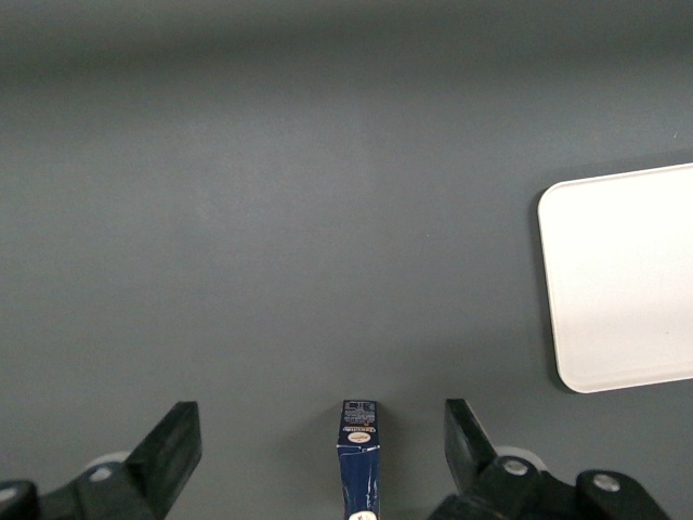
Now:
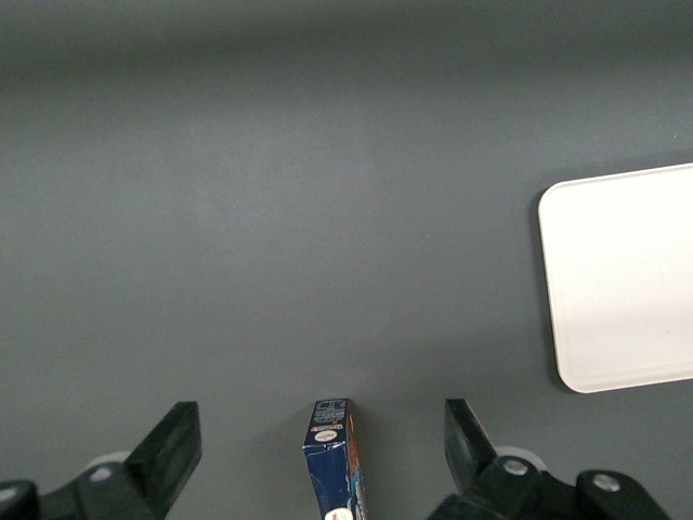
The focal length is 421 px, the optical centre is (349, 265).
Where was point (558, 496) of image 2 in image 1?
on the gripper
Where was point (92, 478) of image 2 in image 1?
on the gripper
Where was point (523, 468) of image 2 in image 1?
on the gripper
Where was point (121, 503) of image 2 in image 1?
on the gripper
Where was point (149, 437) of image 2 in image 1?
on the gripper
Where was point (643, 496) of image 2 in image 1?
on the gripper
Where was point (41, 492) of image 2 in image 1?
on the gripper
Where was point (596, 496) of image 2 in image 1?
on the gripper
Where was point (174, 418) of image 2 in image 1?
on the gripper
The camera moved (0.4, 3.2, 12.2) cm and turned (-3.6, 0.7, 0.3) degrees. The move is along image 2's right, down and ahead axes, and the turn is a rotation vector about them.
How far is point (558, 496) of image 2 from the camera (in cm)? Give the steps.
In image 1: it moves with the camera, so can't triangulate
Estimated depth ≈ 9.7 cm
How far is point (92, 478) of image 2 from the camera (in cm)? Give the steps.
In image 1: it moves with the camera, so can't triangulate
Estimated depth ≈ 10.2 cm
